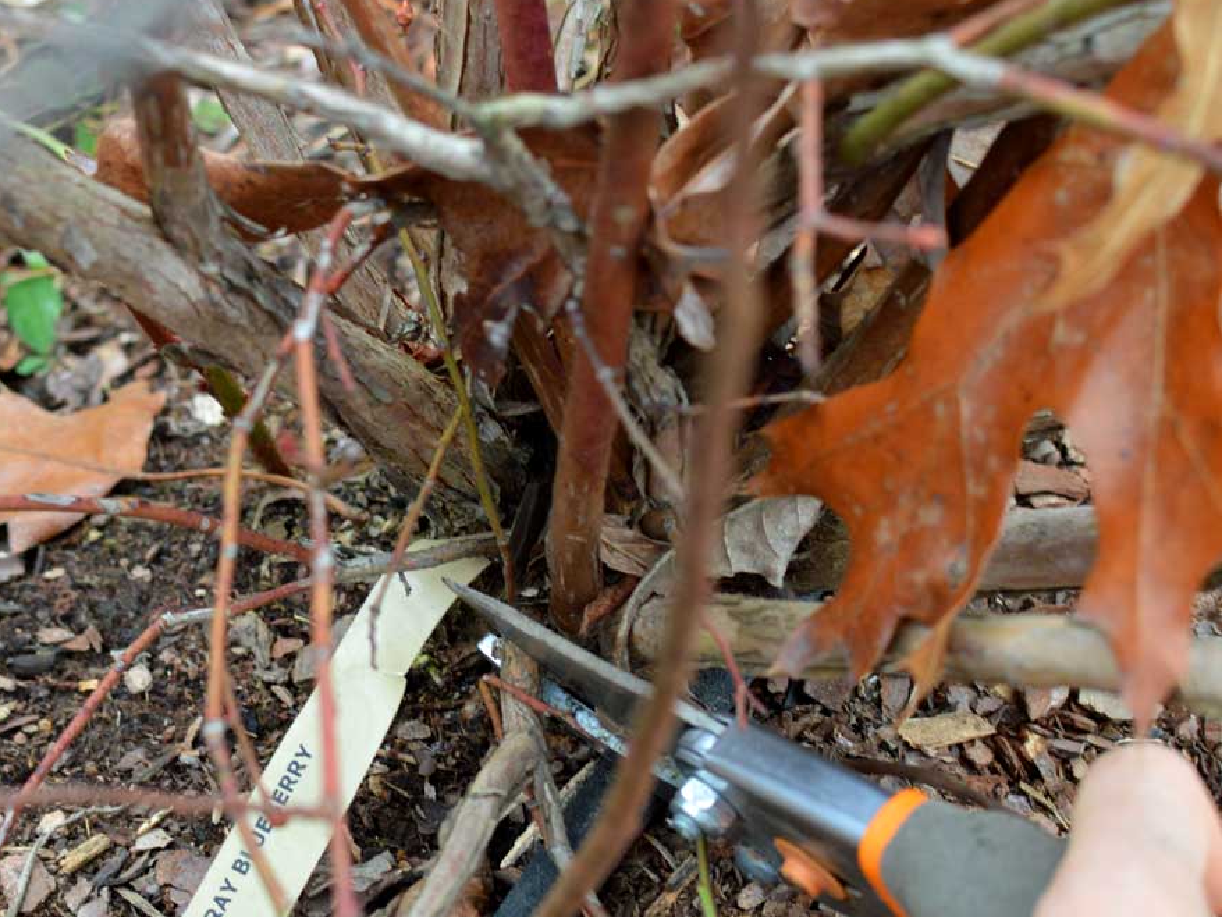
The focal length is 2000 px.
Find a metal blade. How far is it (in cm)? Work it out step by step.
Position in the image: (576, 663)
Opposite edges: (444, 580), (714, 729)
Span in pixels = √((714 − 444)² + (729 − 580)²) = 308 px
Physical span ≈ 6.3 cm
Depth = focal length × physical span ÷ span in pixels = 2000 × 6.3 ÷ 308 = 40.9 cm
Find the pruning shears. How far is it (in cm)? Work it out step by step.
Position in the image: (802, 803)
Opposite edges: (454, 590), (1032, 916)
Span in pixels = √((1032 − 454)² + (916 − 590)²) = 664 px
Physical span ≈ 12.0 cm
Depth = focal length × physical span ÷ span in pixels = 2000 × 12.0 ÷ 664 = 36.1 cm
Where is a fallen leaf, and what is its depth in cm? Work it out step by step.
Position in the image: (457, 205)
Opposite edges: (96, 150), (561, 259)
Span in pixels = √((561 − 96)² + (259 − 150)²) = 478 px
Physical span ≈ 8.8 cm
Depth = focal length × physical span ÷ span in pixels = 2000 × 8.8 ÷ 478 = 36.8 cm
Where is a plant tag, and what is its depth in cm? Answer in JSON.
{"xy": [298, 842], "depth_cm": 42.8}
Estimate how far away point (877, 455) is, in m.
0.361
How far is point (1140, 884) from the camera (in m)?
0.314
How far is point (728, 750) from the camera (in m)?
0.373
